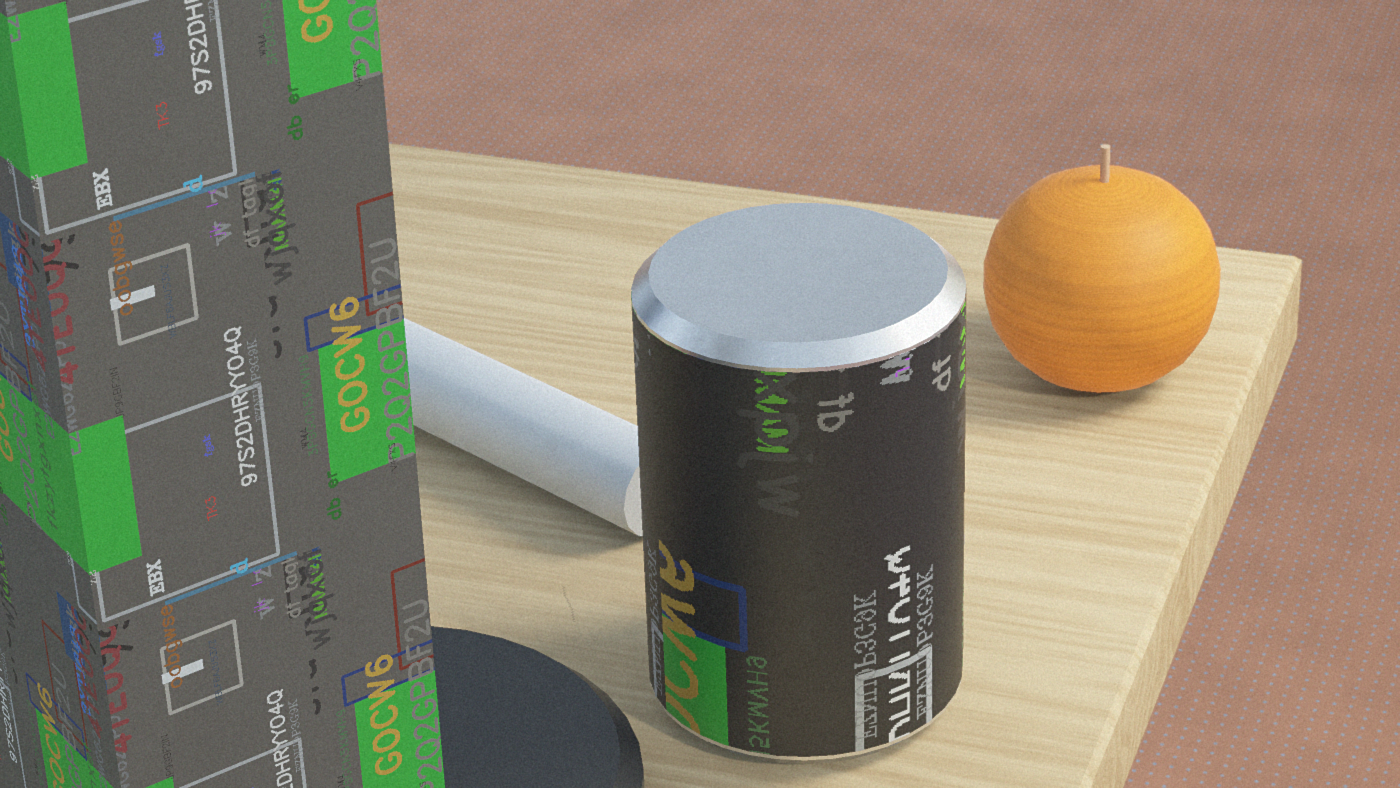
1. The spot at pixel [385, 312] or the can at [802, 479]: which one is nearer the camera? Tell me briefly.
The spot at pixel [385, 312] sits closer.
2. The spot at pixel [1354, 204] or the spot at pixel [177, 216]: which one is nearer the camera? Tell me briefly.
The spot at pixel [177, 216] sits closer.
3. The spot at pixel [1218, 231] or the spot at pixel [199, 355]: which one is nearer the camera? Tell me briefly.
The spot at pixel [199, 355] sits closer.
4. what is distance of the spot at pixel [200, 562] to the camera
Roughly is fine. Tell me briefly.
475mm, roughly.
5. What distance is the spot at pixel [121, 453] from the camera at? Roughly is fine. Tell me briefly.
I'd say 459mm.
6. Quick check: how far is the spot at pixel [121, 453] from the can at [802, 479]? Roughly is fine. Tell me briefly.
It's about 270mm.
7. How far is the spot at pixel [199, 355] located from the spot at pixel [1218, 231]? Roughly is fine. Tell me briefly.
About 1885mm.
